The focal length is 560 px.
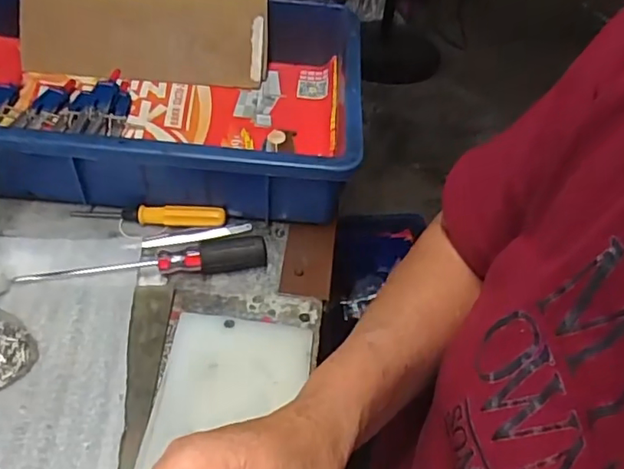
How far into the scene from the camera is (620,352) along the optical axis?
0.625 ft

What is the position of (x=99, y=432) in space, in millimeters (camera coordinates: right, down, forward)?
(-124, 115, 324)

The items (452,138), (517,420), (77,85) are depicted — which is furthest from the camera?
(452,138)

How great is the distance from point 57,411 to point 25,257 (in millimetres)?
132

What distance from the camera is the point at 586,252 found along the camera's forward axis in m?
0.21

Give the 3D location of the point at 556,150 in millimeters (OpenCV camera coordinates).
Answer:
(105, -36, 240)

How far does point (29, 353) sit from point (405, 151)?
4.921 feet

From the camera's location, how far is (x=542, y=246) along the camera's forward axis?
0.24m

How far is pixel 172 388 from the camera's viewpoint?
34.1 centimetres

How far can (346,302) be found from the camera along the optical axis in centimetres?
118.0

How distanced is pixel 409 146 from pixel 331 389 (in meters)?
1.56

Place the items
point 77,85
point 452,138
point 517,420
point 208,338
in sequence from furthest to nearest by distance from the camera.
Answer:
point 452,138, point 77,85, point 208,338, point 517,420

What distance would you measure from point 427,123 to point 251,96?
1.33 m

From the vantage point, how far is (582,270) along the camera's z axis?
206 millimetres

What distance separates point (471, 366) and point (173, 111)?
410 millimetres

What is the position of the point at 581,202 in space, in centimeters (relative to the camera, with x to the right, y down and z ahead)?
(10.6, -1.3, 21.8)

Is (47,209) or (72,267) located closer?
(72,267)

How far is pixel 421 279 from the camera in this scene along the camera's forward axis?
0.34m

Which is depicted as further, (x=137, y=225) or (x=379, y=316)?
(x=137, y=225)

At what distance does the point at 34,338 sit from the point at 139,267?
3.30 inches

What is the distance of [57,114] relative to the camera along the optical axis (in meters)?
0.53

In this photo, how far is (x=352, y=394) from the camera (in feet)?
0.85

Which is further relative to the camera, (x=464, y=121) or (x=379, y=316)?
(x=464, y=121)
